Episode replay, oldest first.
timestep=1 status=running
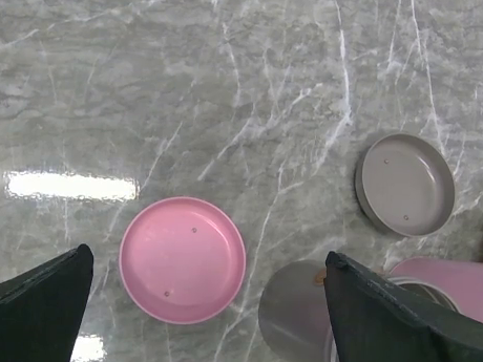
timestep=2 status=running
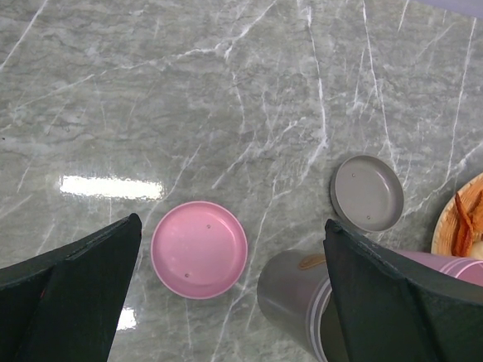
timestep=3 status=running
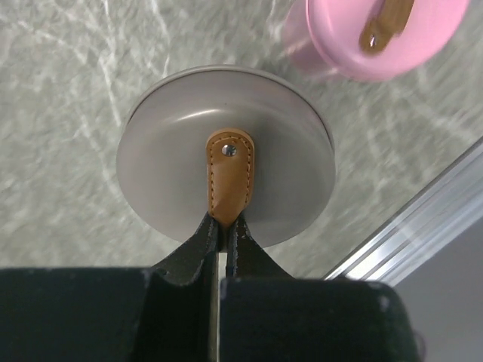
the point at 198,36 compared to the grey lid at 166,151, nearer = grey lid at 166,151
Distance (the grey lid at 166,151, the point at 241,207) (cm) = 4.0
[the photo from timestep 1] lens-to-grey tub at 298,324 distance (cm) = 32.1
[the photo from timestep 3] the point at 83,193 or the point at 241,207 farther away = point at 83,193
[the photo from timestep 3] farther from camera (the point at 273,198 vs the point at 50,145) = point at 50,145
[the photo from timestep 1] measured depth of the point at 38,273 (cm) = 11.3
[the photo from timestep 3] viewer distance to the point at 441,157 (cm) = 39.4
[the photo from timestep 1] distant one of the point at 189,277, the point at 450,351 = point at 189,277
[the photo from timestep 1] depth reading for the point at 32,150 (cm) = 35.6
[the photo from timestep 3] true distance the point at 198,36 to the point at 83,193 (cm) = 26.1
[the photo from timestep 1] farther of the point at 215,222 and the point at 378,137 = point at 378,137
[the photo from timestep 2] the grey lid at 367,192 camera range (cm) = 46.8
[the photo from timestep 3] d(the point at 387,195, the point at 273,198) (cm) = 33.1
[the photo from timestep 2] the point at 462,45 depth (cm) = 56.5
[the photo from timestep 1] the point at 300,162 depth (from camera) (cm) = 43.0
